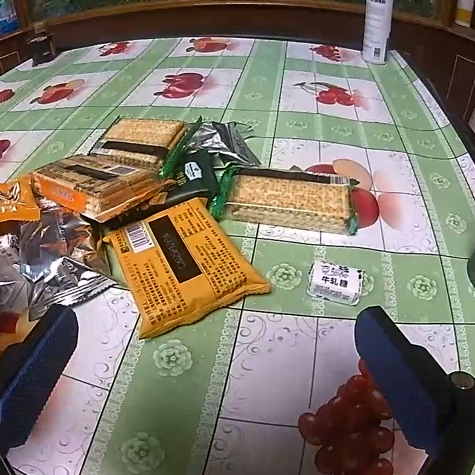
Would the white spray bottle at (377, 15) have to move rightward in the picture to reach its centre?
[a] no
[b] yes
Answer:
[a]
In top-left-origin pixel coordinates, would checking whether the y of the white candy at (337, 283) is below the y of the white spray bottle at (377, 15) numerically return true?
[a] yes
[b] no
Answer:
[b]
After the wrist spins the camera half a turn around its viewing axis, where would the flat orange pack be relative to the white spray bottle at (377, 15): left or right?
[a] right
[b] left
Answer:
[a]
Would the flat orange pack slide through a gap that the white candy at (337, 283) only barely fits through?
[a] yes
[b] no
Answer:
[b]
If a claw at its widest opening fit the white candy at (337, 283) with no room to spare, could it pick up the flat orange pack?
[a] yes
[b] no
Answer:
[b]
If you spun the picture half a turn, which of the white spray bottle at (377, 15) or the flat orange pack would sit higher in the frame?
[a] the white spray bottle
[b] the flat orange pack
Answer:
[b]
